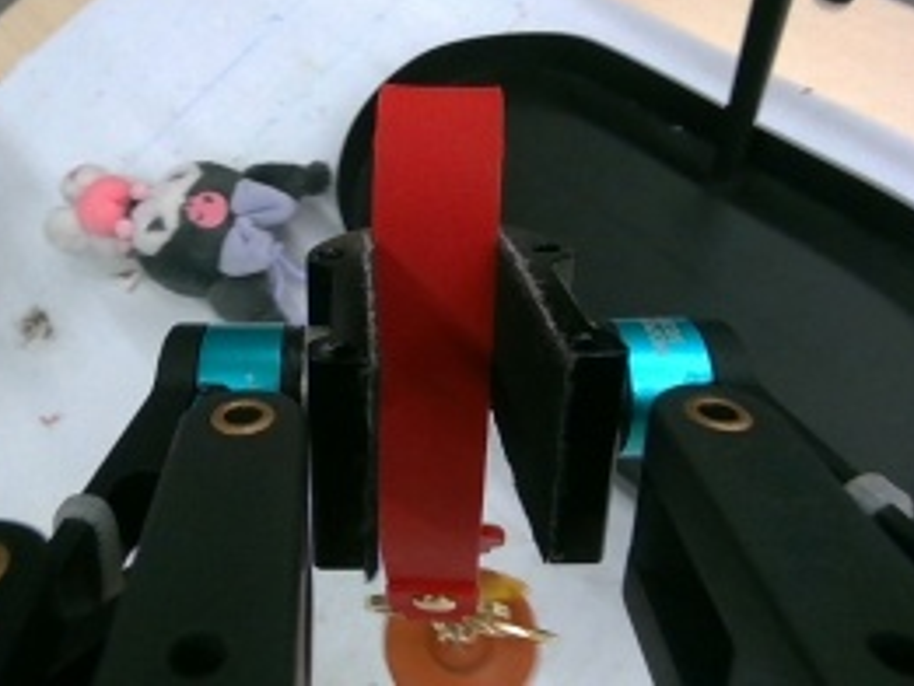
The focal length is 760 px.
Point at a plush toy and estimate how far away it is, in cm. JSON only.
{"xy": [180, 229], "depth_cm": 34.2}
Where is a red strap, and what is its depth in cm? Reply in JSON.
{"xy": [460, 218], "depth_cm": 8.6}
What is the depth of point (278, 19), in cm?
46.0
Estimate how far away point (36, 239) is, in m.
0.432
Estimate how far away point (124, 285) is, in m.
0.401
